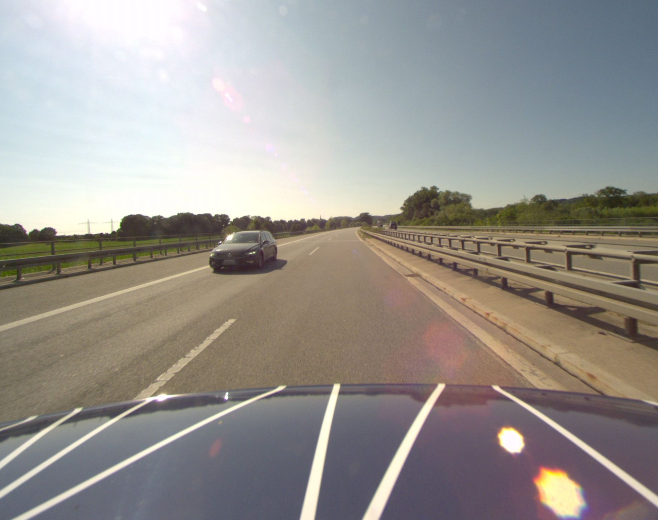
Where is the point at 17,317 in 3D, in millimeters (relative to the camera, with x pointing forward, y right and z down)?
(6513, -6226, 1114)

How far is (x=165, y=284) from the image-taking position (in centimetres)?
963

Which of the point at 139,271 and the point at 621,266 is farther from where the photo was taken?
the point at 139,271

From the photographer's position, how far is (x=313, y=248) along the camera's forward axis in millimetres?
23365

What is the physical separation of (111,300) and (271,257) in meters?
6.62

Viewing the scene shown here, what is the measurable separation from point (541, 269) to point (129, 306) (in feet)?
31.9

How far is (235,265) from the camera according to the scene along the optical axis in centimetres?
1117

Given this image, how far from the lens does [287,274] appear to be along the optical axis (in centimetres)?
1100

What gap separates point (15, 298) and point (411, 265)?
11459 mm

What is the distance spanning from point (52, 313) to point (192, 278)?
4.26 metres

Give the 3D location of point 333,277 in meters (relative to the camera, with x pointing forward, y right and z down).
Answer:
(10.06, 0.14, 0.54)

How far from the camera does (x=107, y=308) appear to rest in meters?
6.92

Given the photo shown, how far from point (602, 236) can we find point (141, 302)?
26658 millimetres

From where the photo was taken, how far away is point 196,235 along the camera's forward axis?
76.9 feet

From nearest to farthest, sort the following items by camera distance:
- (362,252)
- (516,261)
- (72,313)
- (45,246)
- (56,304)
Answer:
(72,313)
(56,304)
(516,261)
(45,246)
(362,252)

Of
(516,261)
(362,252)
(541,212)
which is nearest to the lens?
(516,261)

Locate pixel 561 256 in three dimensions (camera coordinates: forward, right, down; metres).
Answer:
(5.81, 4.45, -0.08)

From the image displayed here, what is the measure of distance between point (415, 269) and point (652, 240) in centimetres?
1621

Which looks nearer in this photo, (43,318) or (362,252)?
(43,318)

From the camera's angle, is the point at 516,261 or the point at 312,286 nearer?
the point at 312,286

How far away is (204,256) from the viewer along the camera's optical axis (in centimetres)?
1824

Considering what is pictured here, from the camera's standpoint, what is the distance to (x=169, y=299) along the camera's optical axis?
25.1 ft

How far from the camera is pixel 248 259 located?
11240 millimetres
